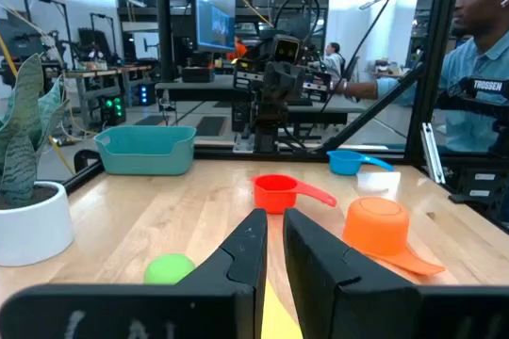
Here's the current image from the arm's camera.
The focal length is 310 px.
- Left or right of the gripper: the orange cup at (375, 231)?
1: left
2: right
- 2
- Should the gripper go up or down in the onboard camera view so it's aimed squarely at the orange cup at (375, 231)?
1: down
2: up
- 1
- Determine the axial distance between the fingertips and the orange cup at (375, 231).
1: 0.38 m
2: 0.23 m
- 2
